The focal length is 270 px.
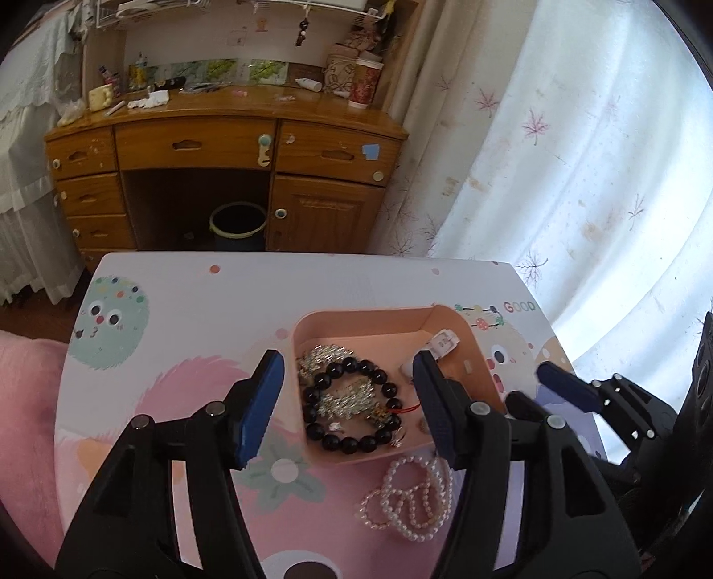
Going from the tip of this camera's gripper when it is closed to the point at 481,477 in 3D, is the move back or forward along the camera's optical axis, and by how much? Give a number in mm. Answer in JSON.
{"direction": "back", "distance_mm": 83}

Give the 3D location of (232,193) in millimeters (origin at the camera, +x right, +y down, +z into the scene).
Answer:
(-501, -372, 1056)

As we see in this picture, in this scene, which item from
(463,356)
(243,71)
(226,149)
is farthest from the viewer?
(243,71)

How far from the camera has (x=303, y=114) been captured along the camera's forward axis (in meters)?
0.59

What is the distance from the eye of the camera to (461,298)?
1.187ft

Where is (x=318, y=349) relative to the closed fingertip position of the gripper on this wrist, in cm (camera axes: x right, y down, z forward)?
(-2.8, 2.9, 11.6)

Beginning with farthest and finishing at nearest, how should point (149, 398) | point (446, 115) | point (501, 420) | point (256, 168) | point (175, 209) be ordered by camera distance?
point (175, 209)
point (256, 168)
point (446, 115)
point (149, 398)
point (501, 420)

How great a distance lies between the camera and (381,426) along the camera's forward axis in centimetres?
20.9

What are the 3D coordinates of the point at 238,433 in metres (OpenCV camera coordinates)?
(-0.033, 0.045, 0.067)

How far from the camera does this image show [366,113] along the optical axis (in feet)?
2.44

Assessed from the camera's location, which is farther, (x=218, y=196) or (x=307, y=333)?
(x=218, y=196)

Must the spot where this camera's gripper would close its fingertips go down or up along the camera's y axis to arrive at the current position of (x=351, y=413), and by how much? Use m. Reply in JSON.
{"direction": "down", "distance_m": 0.076}

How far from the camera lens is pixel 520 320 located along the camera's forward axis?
0.36 metres

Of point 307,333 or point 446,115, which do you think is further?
point 446,115

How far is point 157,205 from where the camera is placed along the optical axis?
844 millimetres

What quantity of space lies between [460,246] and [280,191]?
51.6 centimetres

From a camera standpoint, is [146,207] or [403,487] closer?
[403,487]

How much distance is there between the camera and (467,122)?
1.571 ft

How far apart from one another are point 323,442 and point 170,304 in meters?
0.20

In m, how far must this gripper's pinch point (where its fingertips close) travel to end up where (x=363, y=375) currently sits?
0.12

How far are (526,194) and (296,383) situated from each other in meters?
0.49

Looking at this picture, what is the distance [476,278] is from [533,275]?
13.1 cm

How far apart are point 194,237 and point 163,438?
1.32 metres

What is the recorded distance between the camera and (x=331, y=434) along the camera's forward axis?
0.629 feet

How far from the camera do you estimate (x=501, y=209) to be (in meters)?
0.45

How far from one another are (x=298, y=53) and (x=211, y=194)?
2.360ft

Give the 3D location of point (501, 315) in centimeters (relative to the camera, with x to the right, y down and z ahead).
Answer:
(22.6, 5.1, 36.0)
